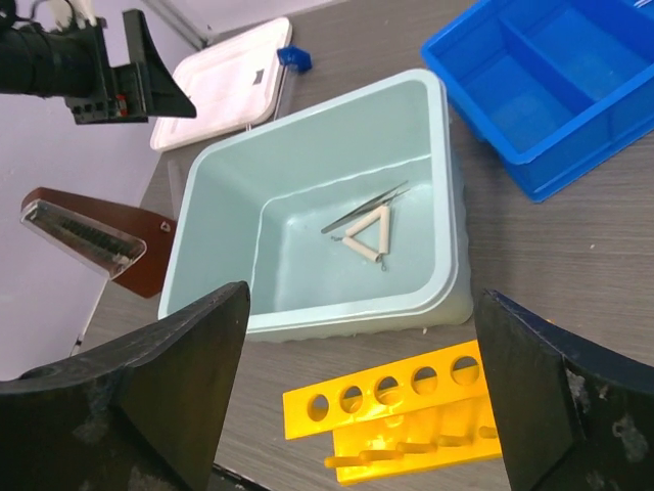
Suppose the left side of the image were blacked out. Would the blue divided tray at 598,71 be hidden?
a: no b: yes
a
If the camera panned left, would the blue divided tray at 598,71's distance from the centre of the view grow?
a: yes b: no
a
